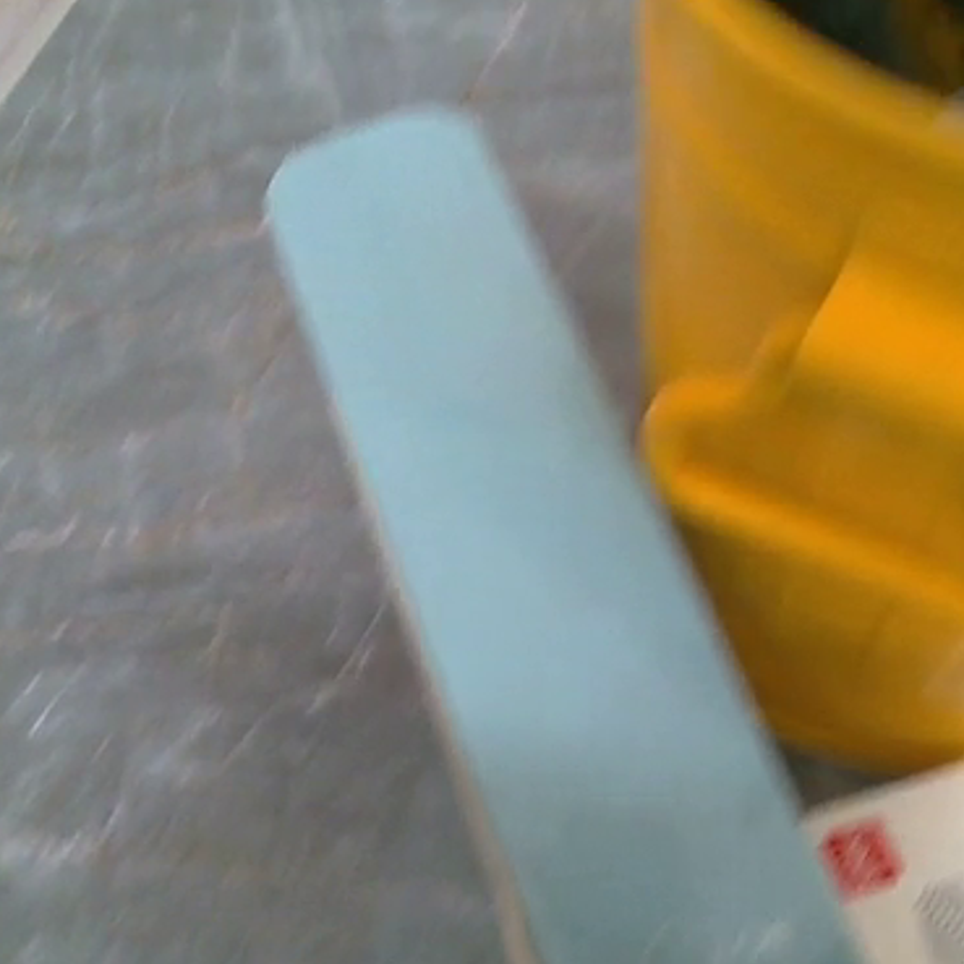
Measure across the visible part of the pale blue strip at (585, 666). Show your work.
Actual size ≈ 3.2 cm
Opposite edges: (441, 716), (713, 624)
Size in the image = √((713 − 441)² + (716 − 624)²) = 287 px
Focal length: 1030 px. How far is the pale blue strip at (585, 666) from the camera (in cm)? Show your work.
Distance = focal length × actual size / size in the image = 1030 × 3.2 / 287 = 11.5 cm
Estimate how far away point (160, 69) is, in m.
0.267
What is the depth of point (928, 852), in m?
0.138
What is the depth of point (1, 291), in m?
0.239
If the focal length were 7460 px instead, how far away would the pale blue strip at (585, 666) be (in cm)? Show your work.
Distance = focal length × actual size / size in the image = 7460 × 3.2 / 287 = 83.2 cm
